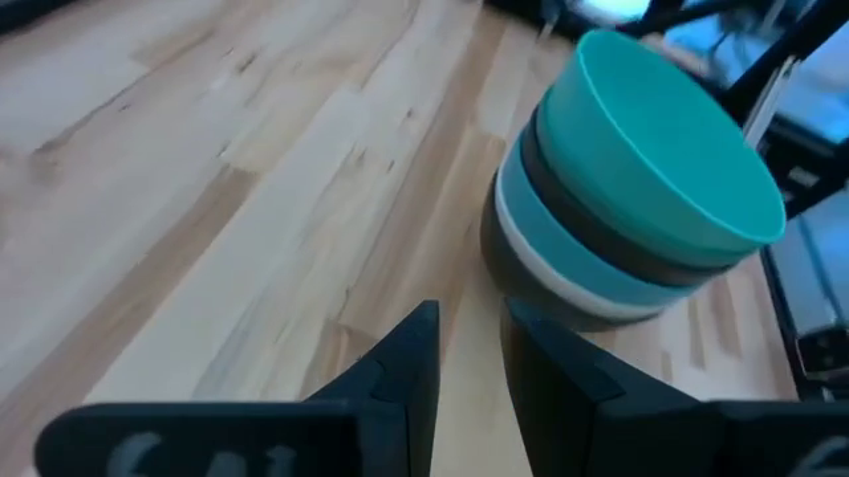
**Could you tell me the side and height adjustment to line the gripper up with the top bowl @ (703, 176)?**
17.2 centimeters right and 0.0 centimeters up.

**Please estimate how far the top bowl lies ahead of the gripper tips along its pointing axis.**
About 18.6 centimeters.

